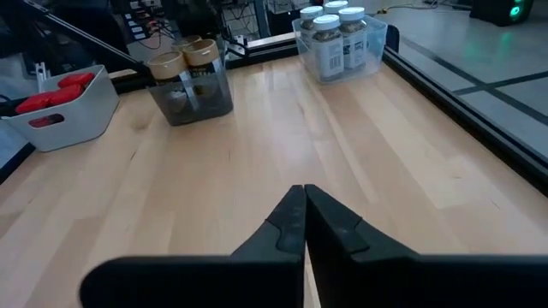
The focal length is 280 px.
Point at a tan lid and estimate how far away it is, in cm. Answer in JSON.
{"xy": [200, 51], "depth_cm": 45.1}
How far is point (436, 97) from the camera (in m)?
0.411
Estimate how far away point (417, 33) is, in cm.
304.4
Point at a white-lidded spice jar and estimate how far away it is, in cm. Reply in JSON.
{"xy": [353, 26], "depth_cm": 48.8}
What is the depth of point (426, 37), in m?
2.901
